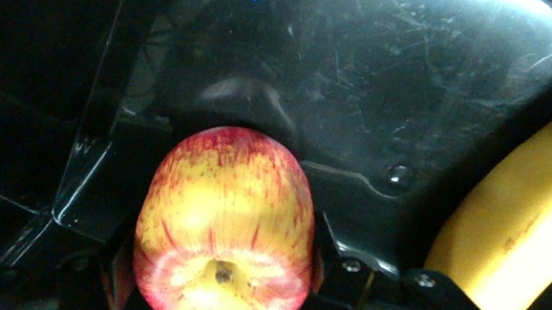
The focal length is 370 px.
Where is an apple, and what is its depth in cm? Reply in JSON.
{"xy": [225, 224], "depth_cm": 11.7}
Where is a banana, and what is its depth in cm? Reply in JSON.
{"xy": [491, 248], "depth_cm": 15.4}
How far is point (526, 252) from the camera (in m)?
0.15
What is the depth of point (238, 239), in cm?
11.7
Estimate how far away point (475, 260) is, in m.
0.16
